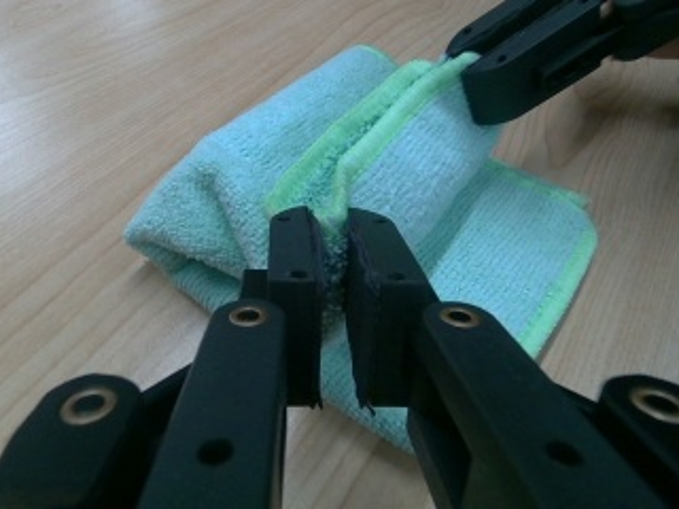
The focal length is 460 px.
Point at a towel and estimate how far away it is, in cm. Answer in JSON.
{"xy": [363, 141], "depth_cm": 13.1}
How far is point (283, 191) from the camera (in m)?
0.13
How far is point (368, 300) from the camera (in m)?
0.08
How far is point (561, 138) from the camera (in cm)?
20.6
